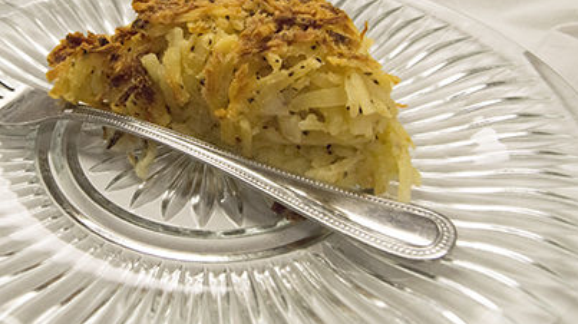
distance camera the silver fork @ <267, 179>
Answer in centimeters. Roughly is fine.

29

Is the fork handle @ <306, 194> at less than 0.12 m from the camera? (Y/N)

N

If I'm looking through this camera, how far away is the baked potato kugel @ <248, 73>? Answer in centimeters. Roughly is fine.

31

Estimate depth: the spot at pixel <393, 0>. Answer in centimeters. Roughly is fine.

38

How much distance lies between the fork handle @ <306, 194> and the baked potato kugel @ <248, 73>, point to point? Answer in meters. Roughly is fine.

0.04

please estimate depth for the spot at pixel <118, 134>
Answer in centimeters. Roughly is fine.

33

